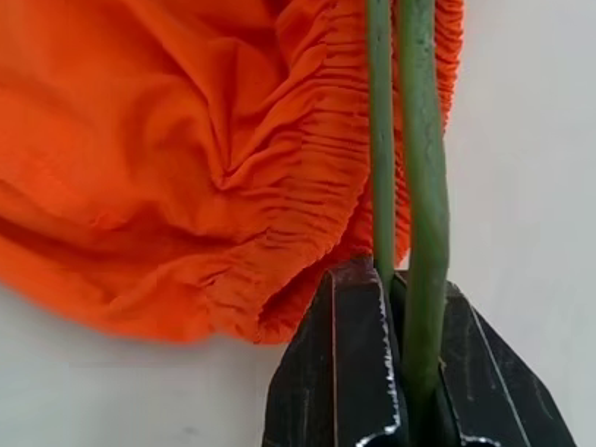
**Is the spot at pixel [191, 331] located more distant from the camera compared to the spot at pixel [350, 392]? Write 1 for yes and 0 for no.**
1

**Which one's further back, the spot at pixel [347, 79] or the spot at pixel [9, 35]?**
spot at pixel [9, 35]

**Work out how far the spot at pixel [350, 392] is from the spot at pixel [95, 246]. Measure in centimeters. Number only.**
8.3

